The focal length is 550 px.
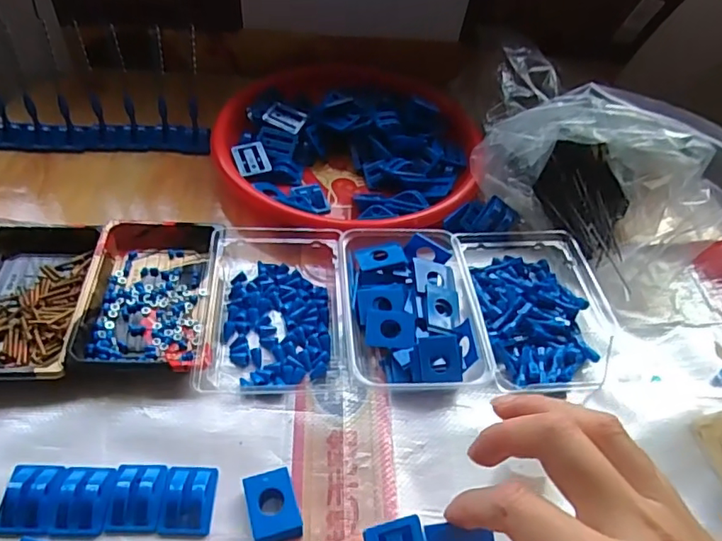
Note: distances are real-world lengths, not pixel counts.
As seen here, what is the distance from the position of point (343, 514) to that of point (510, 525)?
20.0cm

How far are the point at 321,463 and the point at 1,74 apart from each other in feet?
1.750

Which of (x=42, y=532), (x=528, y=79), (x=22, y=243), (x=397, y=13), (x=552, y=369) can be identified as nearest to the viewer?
(x=42, y=532)

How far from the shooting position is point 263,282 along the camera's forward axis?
503 mm

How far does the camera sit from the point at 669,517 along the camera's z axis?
196 mm

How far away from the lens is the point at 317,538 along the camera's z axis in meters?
0.364

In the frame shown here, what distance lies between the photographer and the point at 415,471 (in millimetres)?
397

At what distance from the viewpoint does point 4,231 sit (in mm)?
498

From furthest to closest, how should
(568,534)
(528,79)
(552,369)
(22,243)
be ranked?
1. (528,79)
2. (22,243)
3. (552,369)
4. (568,534)

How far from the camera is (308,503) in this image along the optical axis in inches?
14.86

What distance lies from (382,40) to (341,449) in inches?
23.57

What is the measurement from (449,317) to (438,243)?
0.260 feet

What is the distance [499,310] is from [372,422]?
153 millimetres

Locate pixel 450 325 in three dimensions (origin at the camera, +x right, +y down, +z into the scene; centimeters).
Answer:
(7.6, 4.7, 46.9)

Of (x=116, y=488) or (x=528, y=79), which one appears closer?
(x=116, y=488)

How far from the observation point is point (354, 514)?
0.374m

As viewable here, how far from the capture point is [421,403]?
43.9 centimetres

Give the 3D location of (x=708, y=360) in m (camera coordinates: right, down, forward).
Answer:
(0.306, 0.079, 0.494)

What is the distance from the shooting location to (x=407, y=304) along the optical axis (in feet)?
1.561

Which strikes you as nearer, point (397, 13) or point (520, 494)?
point (520, 494)

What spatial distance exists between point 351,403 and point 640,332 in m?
0.279

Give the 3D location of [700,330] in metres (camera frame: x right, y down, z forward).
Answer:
(0.313, 0.055, 0.517)

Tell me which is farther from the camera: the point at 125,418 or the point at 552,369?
the point at 552,369
